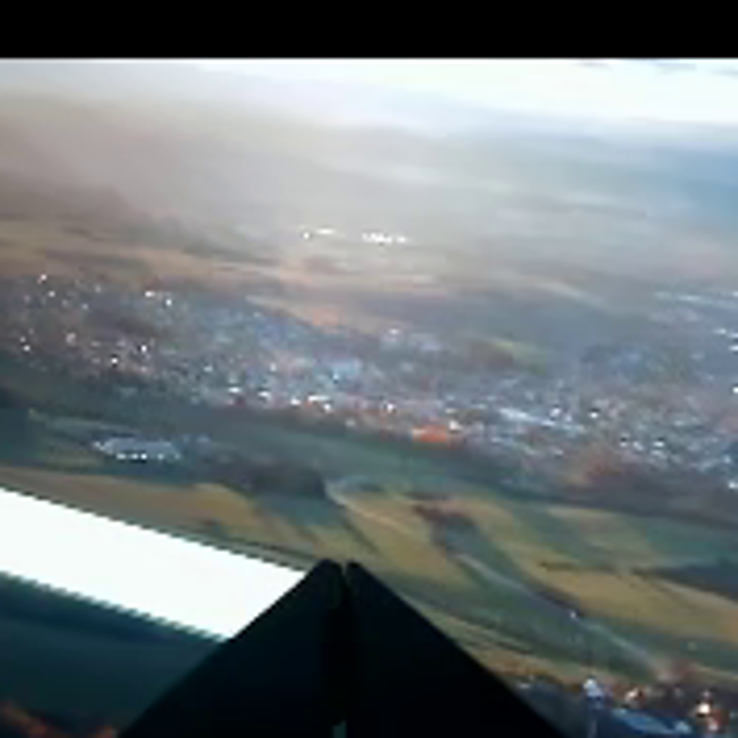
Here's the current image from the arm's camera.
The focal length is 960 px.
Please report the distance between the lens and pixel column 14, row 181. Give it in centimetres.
Pixel column 14, row 181 sits about 46.3 cm away.
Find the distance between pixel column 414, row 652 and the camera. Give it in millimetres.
Roughly 124 mm.
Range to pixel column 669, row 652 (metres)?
0.393 m, roughly.
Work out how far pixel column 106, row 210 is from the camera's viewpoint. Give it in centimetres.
45.4 cm.
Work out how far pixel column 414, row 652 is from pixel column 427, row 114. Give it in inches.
Close to 13.7 in.
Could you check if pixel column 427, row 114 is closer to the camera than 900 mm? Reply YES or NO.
YES.
